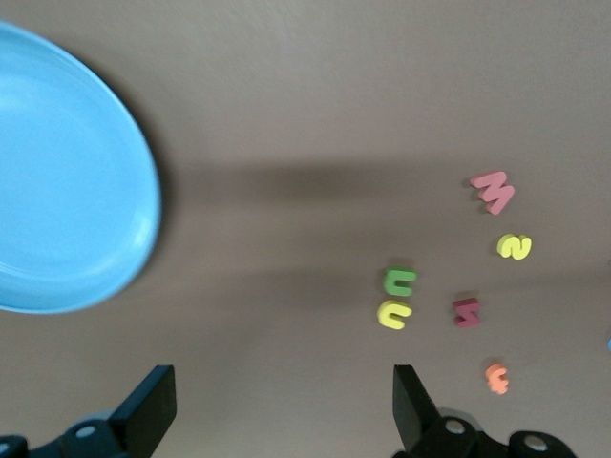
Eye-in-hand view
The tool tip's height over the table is 15 centimeters.
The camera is 28 centimeters above the table.
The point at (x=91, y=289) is 2 centimeters above the table.
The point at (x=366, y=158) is 0 centimeters above the table.
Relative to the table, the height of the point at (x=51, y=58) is 2 centimeters.
